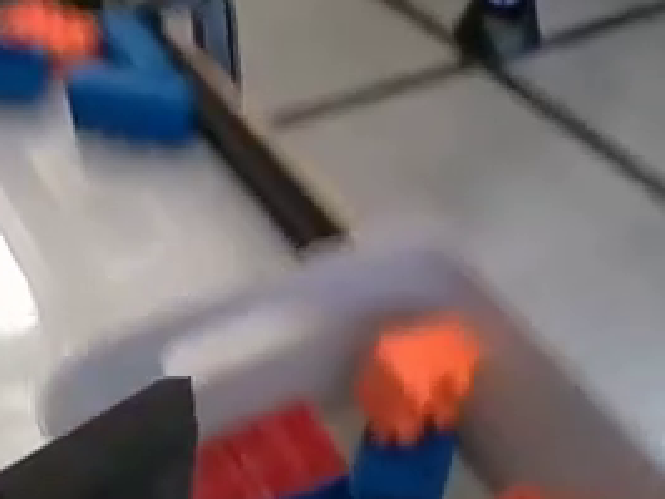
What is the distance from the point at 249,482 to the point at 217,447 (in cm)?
1.8

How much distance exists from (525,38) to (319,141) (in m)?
0.726

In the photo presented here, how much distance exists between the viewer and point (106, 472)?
7.7 centimetres

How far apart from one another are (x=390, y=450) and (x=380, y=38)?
2100 millimetres

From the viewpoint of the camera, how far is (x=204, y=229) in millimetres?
397

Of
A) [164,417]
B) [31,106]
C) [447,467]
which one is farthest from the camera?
[31,106]

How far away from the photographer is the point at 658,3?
252.7 centimetres

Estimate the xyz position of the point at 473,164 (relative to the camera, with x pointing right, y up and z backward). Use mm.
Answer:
(319, 191, -1848)

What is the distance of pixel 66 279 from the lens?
370 millimetres

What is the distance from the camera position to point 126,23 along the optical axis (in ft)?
1.552

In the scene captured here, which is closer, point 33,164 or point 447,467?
point 447,467

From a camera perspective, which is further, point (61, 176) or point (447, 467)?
point (61, 176)

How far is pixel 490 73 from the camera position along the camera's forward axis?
85.15 inches

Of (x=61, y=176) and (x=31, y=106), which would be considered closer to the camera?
(x=61, y=176)

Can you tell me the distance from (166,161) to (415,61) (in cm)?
182.8

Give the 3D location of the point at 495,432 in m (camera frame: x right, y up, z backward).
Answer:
(0.055, -0.061, -0.268)

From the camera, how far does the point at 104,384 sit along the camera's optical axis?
0.776ft

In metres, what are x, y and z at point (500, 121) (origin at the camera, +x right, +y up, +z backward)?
(0.409, 0.309, -1.986)

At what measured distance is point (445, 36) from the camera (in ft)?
7.536

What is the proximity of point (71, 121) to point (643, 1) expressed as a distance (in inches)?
96.43

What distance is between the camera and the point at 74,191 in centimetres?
41.7

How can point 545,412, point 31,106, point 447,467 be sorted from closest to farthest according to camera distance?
point 545,412, point 447,467, point 31,106

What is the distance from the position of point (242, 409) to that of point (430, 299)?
0.243 feet
